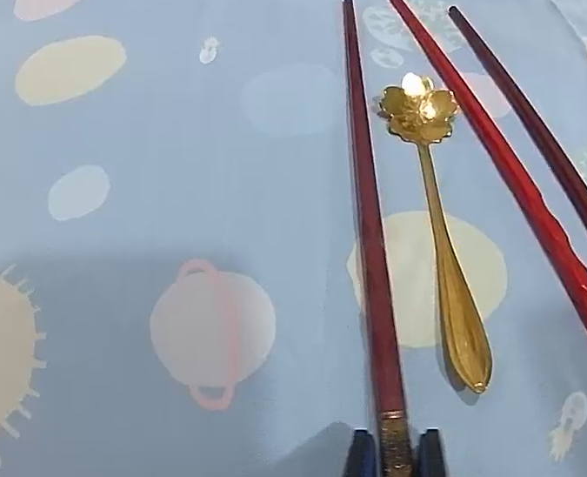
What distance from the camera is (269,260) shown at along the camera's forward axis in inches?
6.15

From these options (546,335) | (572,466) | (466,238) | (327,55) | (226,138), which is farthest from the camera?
(327,55)

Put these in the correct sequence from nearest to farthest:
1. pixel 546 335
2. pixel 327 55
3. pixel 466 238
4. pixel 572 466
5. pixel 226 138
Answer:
1. pixel 572 466
2. pixel 546 335
3. pixel 466 238
4. pixel 226 138
5. pixel 327 55

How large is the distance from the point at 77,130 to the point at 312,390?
136mm

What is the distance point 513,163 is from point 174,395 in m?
0.13

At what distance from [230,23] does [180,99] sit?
0.184 ft

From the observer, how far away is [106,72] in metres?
0.22

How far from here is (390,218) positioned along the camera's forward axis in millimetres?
165

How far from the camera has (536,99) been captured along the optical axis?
202 millimetres

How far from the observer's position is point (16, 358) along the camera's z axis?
13.9cm

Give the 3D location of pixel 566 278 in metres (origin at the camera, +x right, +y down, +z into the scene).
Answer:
(0.083, 0.011, 0.148)

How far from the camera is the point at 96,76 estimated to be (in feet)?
0.70

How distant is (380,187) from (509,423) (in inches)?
3.35

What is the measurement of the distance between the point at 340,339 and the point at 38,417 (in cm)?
8.7

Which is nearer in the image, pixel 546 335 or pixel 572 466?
pixel 572 466

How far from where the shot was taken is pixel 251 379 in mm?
134

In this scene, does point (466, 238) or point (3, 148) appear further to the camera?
point (3, 148)

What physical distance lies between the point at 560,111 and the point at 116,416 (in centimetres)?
19.7

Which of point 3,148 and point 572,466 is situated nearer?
point 572,466

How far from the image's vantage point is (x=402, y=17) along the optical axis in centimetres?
23.7

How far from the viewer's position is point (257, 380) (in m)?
0.13

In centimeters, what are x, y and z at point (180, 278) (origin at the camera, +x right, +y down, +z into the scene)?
(-3.3, 1.1, 15.4)

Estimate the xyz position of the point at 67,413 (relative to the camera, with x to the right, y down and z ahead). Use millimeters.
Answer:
(-62, 44, 129)
